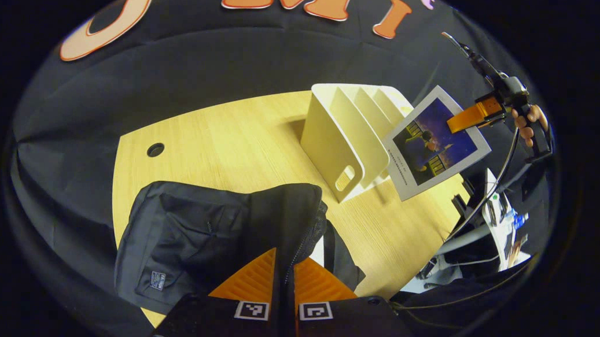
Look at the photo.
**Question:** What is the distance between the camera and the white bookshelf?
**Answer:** 13.8 in

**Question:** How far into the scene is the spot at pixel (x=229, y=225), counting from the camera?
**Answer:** 11.6 in

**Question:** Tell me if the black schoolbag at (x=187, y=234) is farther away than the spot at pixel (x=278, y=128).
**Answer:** no

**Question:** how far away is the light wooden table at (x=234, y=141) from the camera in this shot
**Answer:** 19.1 in

